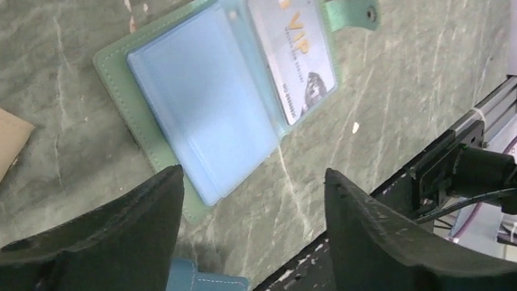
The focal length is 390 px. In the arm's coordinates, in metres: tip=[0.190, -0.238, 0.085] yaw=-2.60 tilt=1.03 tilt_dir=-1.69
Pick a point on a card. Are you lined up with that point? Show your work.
Card: at (284, 9)
Where the gripper would land, going straight down: (160, 150)
Error right in the image ≈ 0.079 m
Error up in the image ≈ 0.077 m
Image right, in the arm's axes = (cos(yaw), sin(yaw)) = (cos(-2.60), sin(-2.60)) = (-0.857, -0.516)
Image up, in the arm's axes = (-sin(yaw), cos(yaw)) = (0.516, -0.857)
Move = error right × image right + error up × image up = 0.079 × (-0.857, -0.516) + 0.077 × (0.516, -0.857) = (-0.028, -0.107) m
New position = tip + move = (0.190, -0.238) + (-0.028, -0.107) = (0.162, -0.345) m
Distance to move = √((-0.028)² + (-0.107)²) = 0.111 m
Lined up (within 0.02 m)? 0.111 ≥ 0.02, so no
